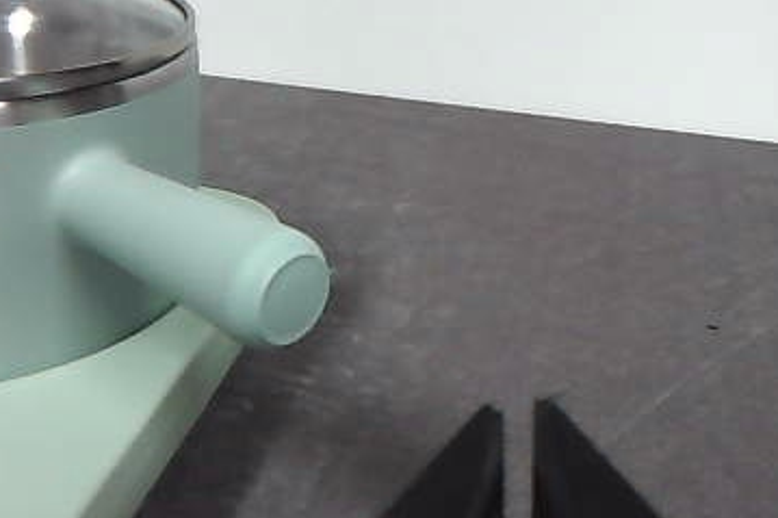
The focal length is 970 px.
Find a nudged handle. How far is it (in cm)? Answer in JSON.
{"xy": [209, 248], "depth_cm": 24.8}
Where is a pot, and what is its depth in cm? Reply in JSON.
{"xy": [11, 215], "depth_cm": 27.2}
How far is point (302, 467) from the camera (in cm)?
35.2
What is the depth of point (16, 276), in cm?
28.0
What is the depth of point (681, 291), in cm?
49.9
